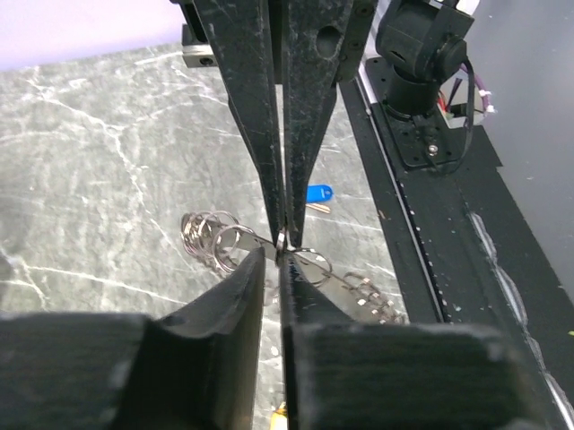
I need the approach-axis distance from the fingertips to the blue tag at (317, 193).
206 millimeters

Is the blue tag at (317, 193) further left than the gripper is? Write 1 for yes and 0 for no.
0

